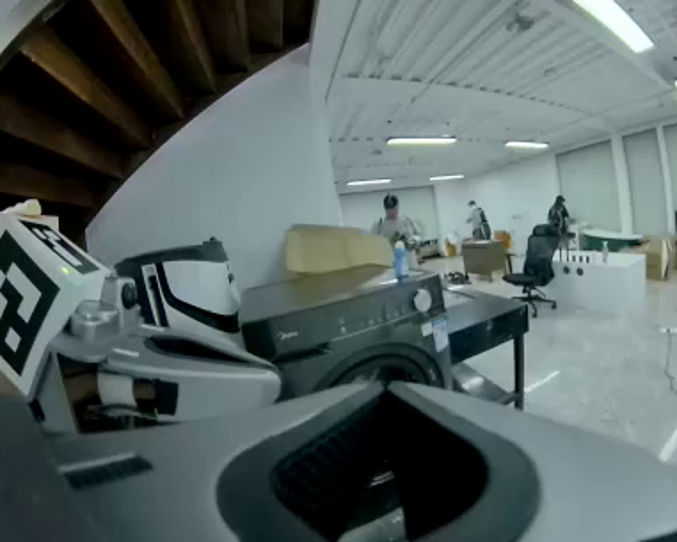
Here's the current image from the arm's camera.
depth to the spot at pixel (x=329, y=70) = 2.05 m
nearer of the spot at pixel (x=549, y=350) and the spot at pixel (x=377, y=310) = the spot at pixel (x=377, y=310)
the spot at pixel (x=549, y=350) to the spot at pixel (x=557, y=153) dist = 4.80 m
